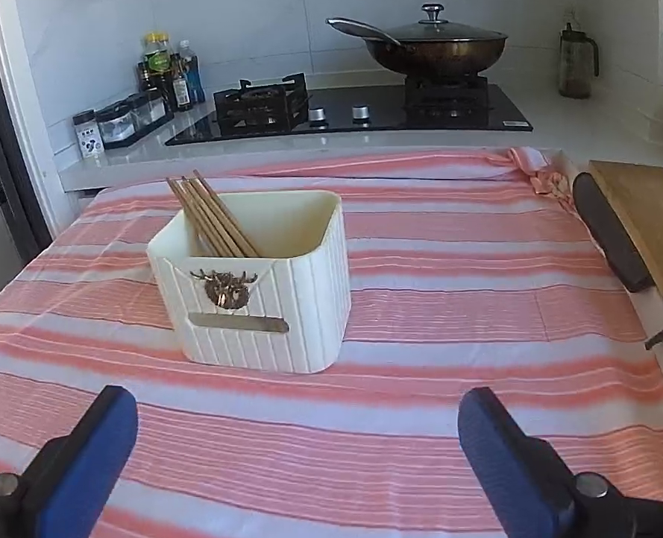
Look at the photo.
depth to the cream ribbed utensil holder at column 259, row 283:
0.355 meters
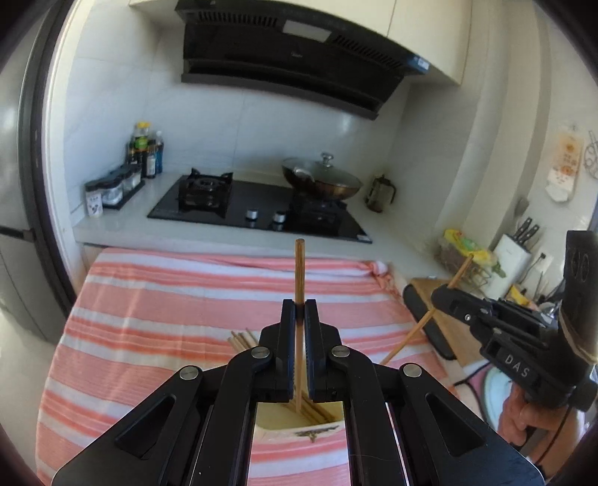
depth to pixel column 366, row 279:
0.673 meters
